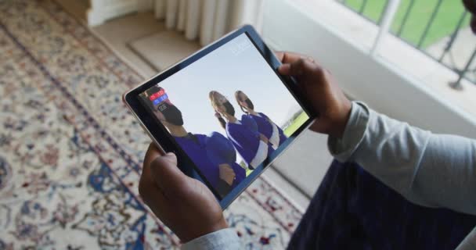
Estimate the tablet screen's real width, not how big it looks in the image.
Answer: Somewhere near 17.6 cm.
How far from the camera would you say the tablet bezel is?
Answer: Close to 64.8 cm.
